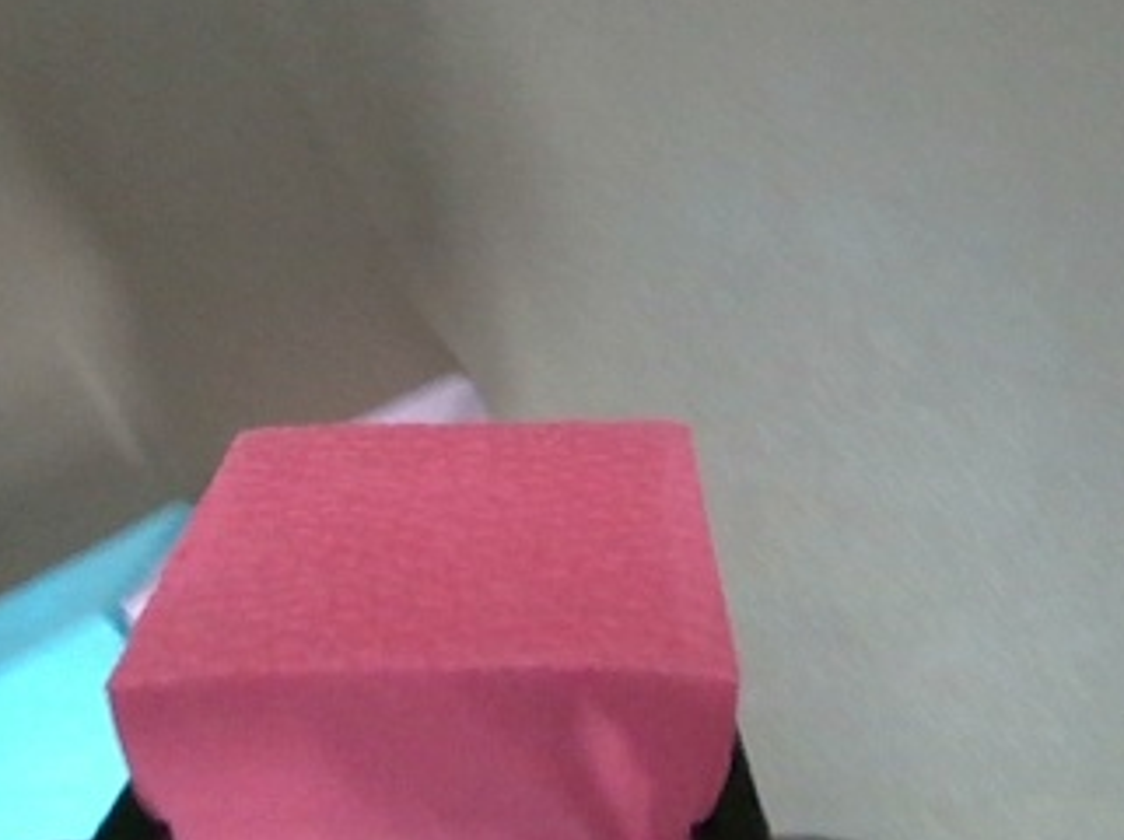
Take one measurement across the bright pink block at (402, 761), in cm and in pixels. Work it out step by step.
True span ~ 5.4 cm
Opposite edges: (131, 761), (726, 761)
Span in the image = 726 - 131 = 595 px
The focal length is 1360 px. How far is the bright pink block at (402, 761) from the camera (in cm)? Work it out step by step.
Depth = focal length * true span / span in the image = 1360 * 5.4 / 595 = 12.3 cm
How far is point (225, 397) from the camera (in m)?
0.285
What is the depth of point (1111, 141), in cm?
27.4
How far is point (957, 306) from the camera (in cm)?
28.0
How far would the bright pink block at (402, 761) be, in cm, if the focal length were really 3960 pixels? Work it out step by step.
Depth = focal length * true span / span in the image = 3960 * 5.4 / 595 = 35.9 cm
